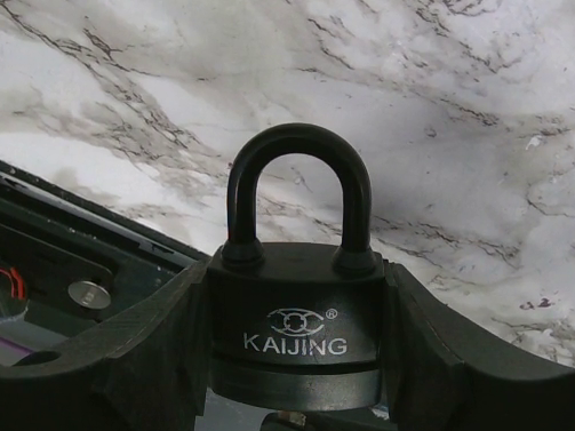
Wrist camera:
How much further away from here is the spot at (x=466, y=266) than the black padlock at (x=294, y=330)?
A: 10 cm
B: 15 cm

B

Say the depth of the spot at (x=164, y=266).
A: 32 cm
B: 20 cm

A

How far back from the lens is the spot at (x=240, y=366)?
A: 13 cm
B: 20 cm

A

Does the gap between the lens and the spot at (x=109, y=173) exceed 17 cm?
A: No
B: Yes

B

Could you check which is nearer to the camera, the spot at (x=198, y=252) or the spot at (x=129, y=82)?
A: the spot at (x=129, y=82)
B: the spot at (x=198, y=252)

A

